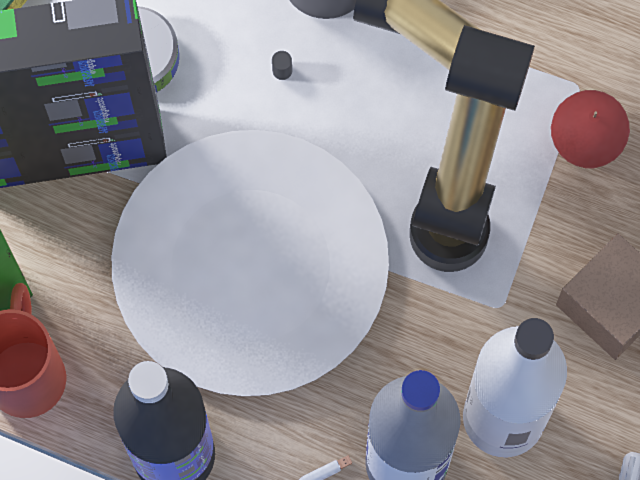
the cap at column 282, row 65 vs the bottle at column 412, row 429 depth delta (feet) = 1
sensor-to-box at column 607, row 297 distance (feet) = 6
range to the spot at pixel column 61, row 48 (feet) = 6
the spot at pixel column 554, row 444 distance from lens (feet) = 6
